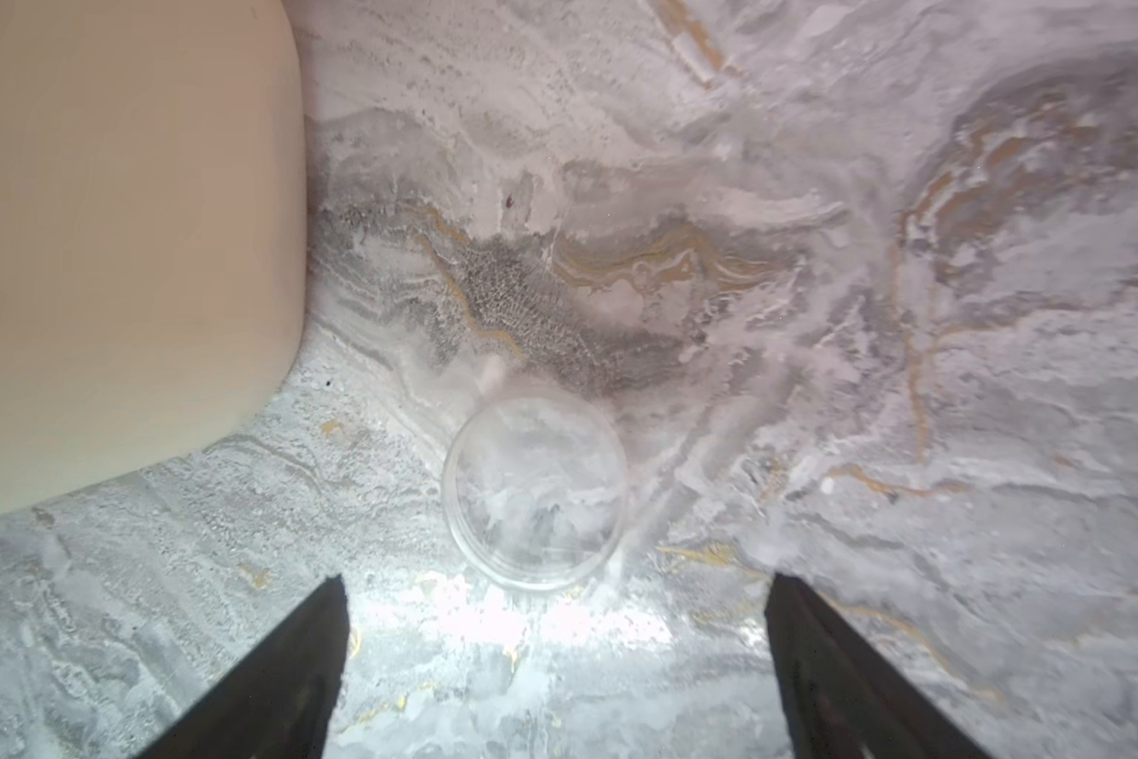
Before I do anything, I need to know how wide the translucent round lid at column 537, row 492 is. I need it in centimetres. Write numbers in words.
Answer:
Seven centimetres
